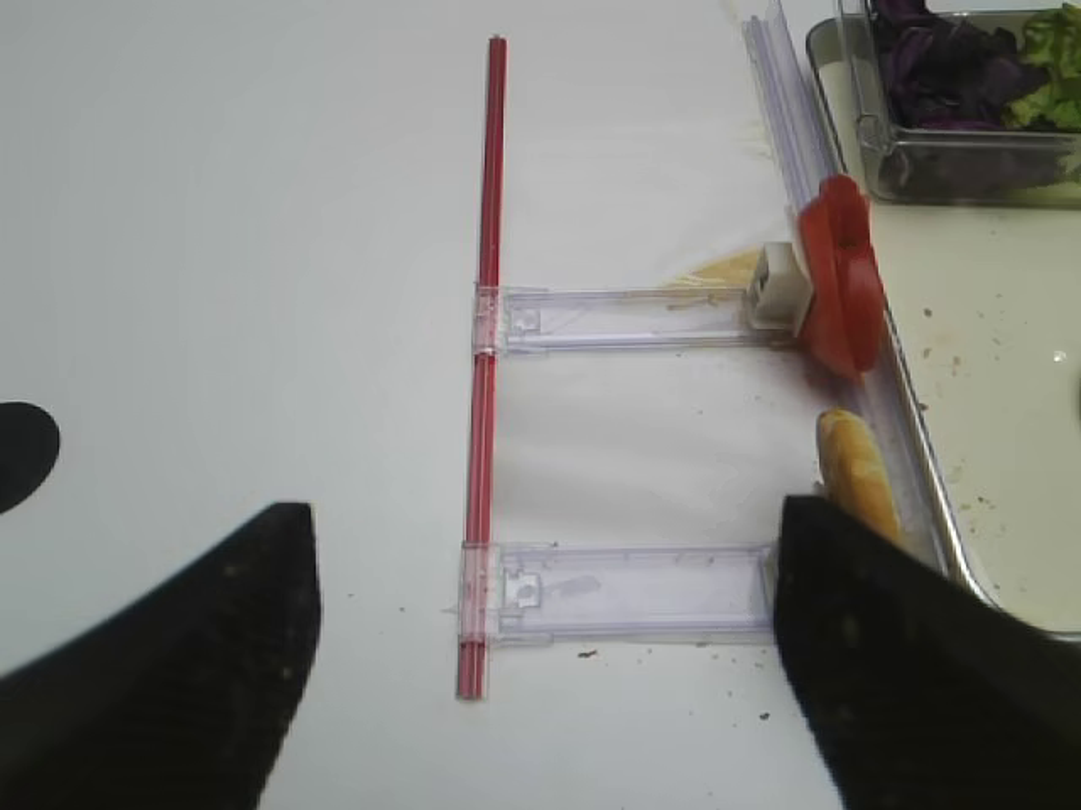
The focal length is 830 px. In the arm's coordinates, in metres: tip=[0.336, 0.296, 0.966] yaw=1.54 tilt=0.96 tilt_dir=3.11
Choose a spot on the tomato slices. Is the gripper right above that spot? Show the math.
Tomato slices: pixel (840, 279)
Spot straight below the gripper: (539, 773)
Offset right in the image ≈ 0.125 m
Offset up in the image ≈ 0.175 m
Image right, in the arm's axes = (cos(yaw), sin(yaw)) = (cos(1.54), sin(1.54)) = (0.031, 1.000)
Image up, in the arm's axes = (-sin(yaw), cos(yaw)) = (-1.000, 0.031)
Move = offset right * image right + offset up * image up = 0.125 * (0.031, 1.000) + 0.175 * (-1.000, 0.031) = (-0.171, 0.130) m
Goal = tip + move = (0.336, 0.296) + (-0.171, 0.130) = (0.165, 0.426) m
Length of the move = sqrt((-0.171)^2 + 0.130^2) = 0.215 m
Lined up (within 0.02 m)? 0.215 >= 0.02, so no
